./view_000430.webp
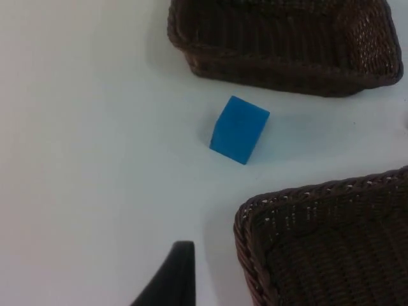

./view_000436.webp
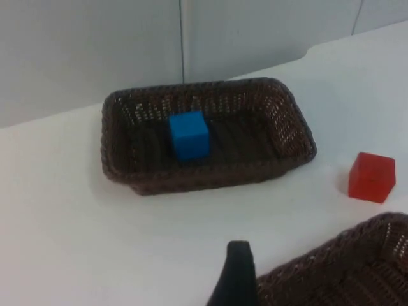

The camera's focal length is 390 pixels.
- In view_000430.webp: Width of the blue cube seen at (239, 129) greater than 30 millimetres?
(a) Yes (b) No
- (a)
